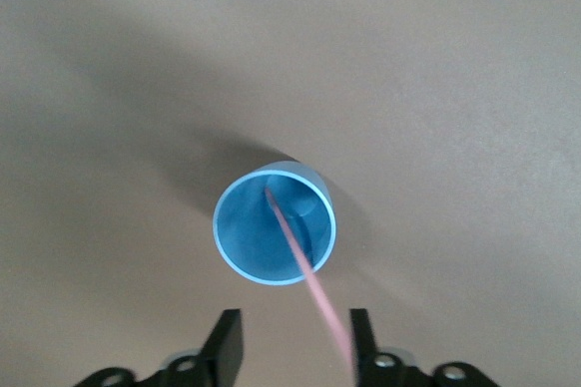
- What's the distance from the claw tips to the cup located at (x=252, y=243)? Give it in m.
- 0.14m
